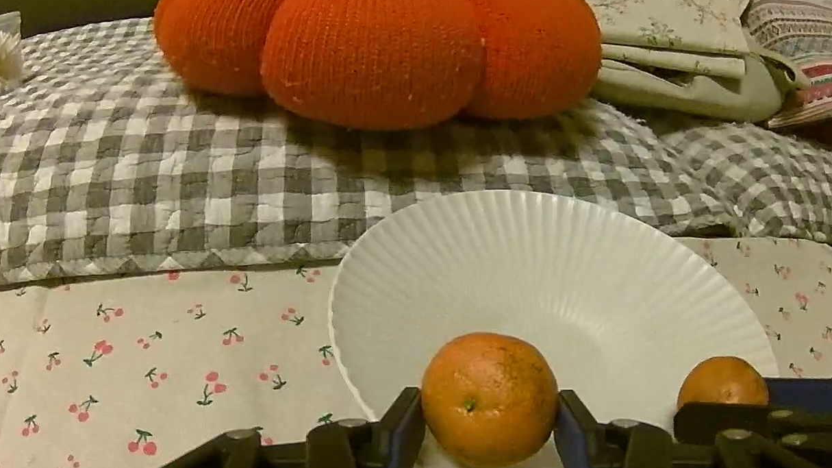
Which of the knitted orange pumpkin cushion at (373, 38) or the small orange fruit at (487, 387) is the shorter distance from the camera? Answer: The small orange fruit.
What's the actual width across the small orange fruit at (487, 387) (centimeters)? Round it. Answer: Approx. 4cm.
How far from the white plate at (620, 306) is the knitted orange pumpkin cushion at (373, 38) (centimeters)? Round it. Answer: Approx. 20cm.
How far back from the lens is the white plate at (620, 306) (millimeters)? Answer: Approx. 280mm.
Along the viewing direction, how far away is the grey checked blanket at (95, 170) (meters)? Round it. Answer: Approx. 0.23m.
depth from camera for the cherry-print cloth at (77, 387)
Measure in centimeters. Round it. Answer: Approx. 18cm.
